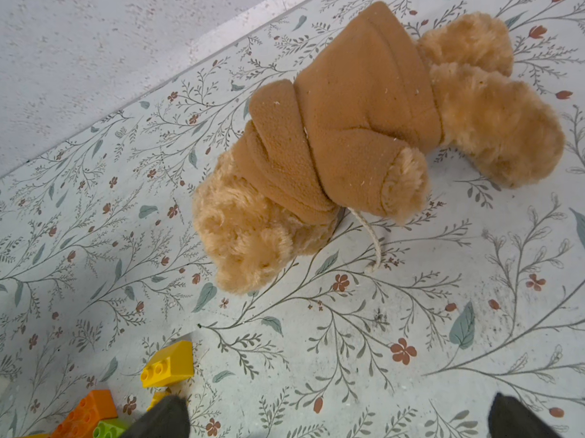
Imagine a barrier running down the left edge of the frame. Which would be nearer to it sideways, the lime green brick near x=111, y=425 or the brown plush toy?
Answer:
the lime green brick
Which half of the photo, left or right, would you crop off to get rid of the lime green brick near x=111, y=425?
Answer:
left
